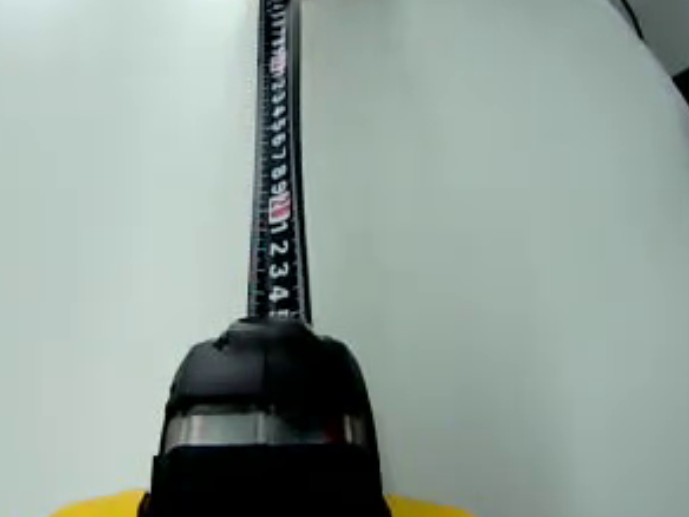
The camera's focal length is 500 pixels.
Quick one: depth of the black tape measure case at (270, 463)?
7.8 cm

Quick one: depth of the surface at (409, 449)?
16.6 cm

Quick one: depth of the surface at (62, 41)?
27.6 cm

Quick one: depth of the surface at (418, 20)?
32.3 cm

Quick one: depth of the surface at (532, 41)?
33.1 cm

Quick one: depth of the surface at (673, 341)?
20.5 cm

